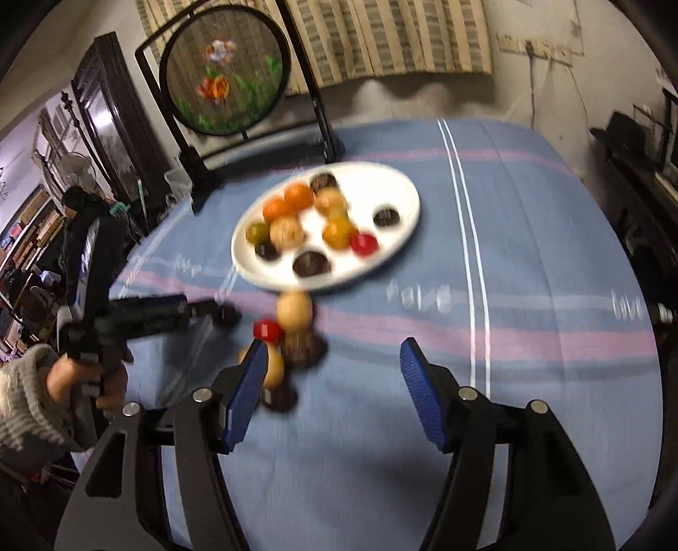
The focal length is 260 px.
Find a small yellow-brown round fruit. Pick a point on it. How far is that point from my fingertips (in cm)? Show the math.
Where the fingertips would meet: at (337, 348), depth: about 12.9 cm
Small yellow-brown round fruit: at (295, 307), depth: about 24.6 cm
Ahead = object depth - fingertip depth = 24.6 - 12.9 = 11.7 cm
Right of the fingertips: about -3.9 cm
Down from the fingertips: about -0.8 cm
Straight-line distance = sqrt(ahead^2 + right^2 + down^2) = sqrt(11.7^2 + (-3.9)^2 + (-0.8)^2) = 12.4 cm
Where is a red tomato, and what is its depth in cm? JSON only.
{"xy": [267, 329], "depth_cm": 24.5}
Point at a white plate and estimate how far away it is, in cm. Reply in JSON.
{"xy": [368, 186], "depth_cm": 37.3}
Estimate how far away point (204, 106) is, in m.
0.41
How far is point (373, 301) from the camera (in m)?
0.26
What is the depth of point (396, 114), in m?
0.92
